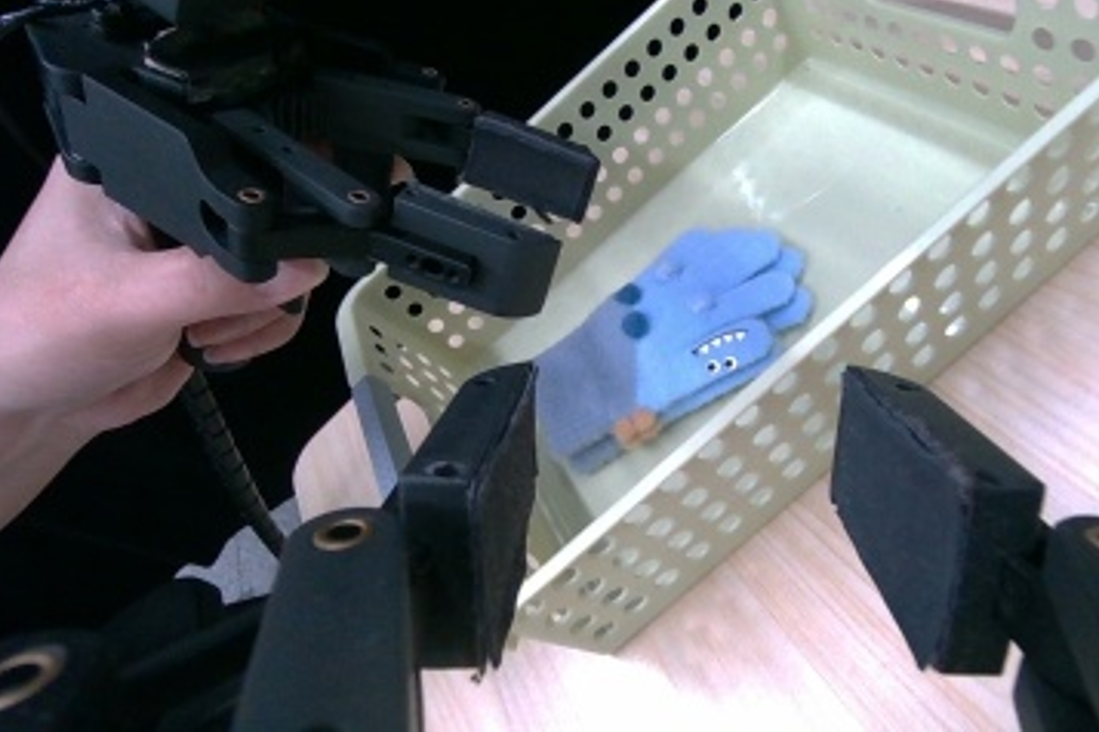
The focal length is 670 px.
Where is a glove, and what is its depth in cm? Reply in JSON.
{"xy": [672, 342], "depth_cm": 29.3}
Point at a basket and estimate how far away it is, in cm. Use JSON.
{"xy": [900, 130], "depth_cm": 31.6}
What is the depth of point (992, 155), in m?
0.283
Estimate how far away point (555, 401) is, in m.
0.300
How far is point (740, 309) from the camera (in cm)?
29.2
